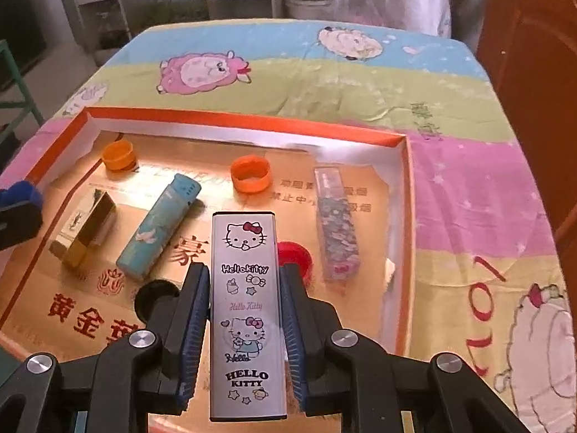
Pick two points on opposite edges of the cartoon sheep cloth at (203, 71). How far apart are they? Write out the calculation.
Actual size: about 10.9 cm
Edges: (161, 79), (248, 64)
Apparent size = sqrt((248 - 161)^2 + (79 - 64)^2) = 88 px
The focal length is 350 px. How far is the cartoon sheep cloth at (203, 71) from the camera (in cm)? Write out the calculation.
Depth = focal length * actual size / apparent size = 350 * 10.9 / 88 = 43.4 cm
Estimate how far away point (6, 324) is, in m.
0.195
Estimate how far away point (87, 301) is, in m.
0.206
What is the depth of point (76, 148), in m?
0.308
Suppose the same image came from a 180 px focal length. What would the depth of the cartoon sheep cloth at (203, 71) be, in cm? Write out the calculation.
Depth = focal length * actual size / apparent size = 180 * 10.9 / 88 = 22.3 cm
